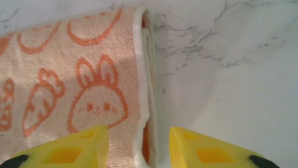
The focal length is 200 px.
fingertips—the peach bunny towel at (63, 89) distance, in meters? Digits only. 0.095
